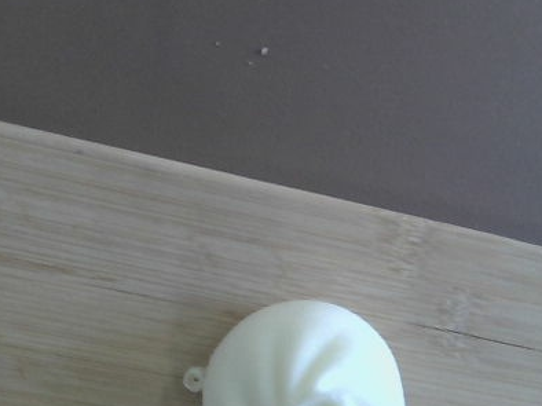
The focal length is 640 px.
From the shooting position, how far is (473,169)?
0.226 meters

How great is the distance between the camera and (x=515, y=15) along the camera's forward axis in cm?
22.9

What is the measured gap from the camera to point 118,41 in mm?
206

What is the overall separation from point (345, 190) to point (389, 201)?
1.6 centimetres

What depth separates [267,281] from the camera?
0.197m

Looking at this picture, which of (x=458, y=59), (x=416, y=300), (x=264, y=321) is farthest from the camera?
(x=458, y=59)

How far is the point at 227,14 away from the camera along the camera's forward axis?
213 mm

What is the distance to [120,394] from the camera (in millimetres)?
189

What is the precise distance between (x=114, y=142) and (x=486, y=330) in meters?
0.135

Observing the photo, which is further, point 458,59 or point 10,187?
point 458,59

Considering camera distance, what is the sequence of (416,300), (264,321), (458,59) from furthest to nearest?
1. (458,59)
2. (416,300)
3. (264,321)

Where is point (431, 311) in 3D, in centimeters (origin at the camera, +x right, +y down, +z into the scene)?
(5.2, 3.5, 20.6)

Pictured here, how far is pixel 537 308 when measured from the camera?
0.212 metres

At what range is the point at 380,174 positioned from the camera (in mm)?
221

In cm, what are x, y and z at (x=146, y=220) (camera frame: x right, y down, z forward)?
(-3.7, 0.5, 19.2)

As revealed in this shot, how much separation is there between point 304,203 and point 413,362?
62mm

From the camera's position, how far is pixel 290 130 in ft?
0.708

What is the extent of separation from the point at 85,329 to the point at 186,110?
76 millimetres

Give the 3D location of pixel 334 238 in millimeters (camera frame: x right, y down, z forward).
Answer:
(20, 11, 201)

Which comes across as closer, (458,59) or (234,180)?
(234,180)

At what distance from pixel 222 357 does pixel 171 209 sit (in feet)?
0.154

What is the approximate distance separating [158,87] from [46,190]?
0.163 feet

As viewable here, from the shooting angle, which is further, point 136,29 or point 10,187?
point 136,29
